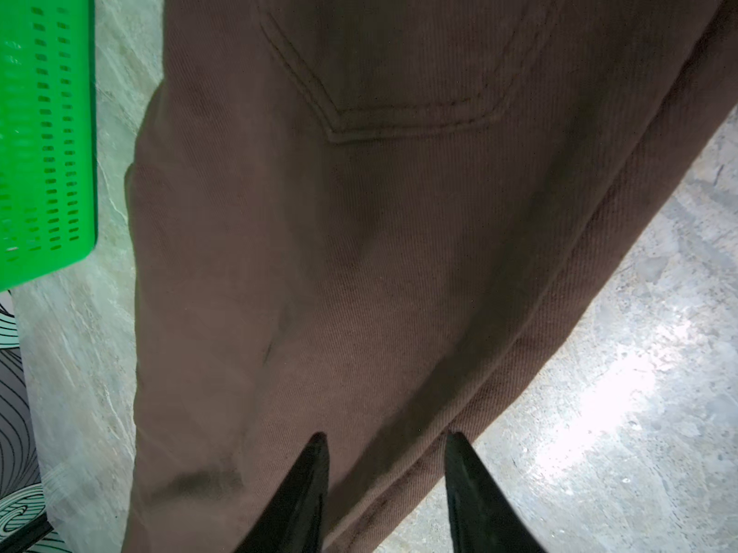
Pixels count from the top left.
How far does the camera sit from the spot at 494,108? In m, please.
0.109
Could you estimate how far the spot at 392,177 is from the camera? In m, please.
0.129
Depth of the spot at 409,301 from the viewer? In m, please.
0.142
